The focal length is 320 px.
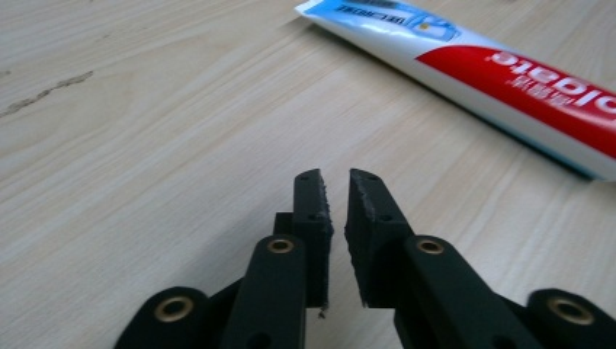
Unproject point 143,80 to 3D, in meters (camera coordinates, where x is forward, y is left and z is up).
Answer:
(0.162, 0.084, 0.048)

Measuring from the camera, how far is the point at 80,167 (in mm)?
134

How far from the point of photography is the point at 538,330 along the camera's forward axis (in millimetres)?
54

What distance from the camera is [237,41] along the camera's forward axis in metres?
0.184

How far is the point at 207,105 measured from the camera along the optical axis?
0.520 ft

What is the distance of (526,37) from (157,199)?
0.260 m

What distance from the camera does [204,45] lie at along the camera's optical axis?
179mm

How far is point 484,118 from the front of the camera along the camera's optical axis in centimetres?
17.0

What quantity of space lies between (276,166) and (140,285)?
72 millimetres

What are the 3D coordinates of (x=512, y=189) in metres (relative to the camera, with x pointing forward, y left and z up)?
(0.155, -0.102, -0.008)

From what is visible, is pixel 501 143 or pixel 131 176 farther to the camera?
pixel 501 143

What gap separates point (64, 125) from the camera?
0.143m

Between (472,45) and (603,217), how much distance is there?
0.106 m

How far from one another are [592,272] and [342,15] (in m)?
0.177

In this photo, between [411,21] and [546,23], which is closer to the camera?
[411,21]

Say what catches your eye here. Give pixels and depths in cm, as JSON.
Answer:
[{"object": "tube", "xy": [500, 80], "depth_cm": 15.3}]

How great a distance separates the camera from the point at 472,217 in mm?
145
